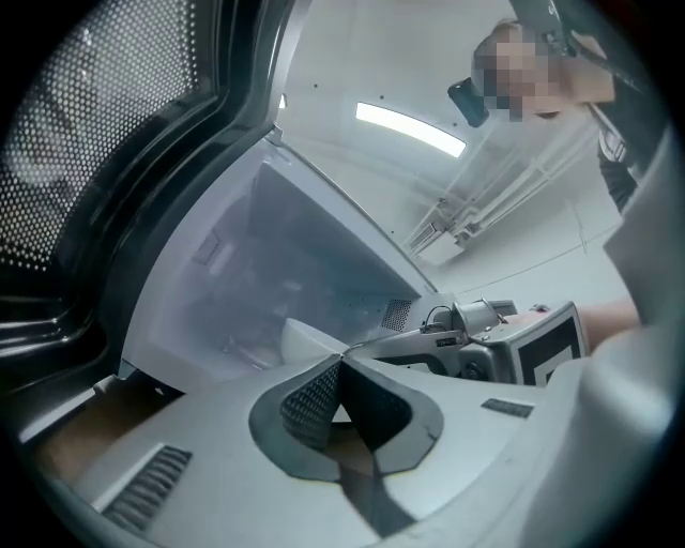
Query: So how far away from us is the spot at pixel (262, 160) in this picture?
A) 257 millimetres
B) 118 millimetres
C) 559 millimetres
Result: B)
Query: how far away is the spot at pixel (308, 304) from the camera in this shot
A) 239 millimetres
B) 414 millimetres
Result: B)
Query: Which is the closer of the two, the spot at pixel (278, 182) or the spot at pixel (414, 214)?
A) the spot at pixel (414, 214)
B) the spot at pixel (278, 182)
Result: B)
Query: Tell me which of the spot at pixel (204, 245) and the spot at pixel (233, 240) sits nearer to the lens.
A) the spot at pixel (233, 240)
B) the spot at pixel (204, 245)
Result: B)
